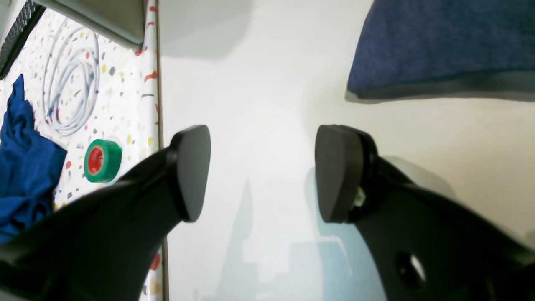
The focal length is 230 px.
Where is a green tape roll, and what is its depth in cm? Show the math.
Pixel: (105, 151)
Edges: (98, 182), (106, 140)
Size in pixels = √((106 − 98)² + (182 − 140)²) = 43 px
Actual size ≈ 5.1 cm
Distance from the camera = focal length × actual size ÷ size in pixels = 230 × 5.1 ÷ 43 = 27.3 cm
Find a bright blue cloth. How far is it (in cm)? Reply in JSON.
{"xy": [32, 156], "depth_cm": 40.1}
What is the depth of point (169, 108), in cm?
25.6
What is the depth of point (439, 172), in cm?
13.2
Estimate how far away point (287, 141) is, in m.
0.181
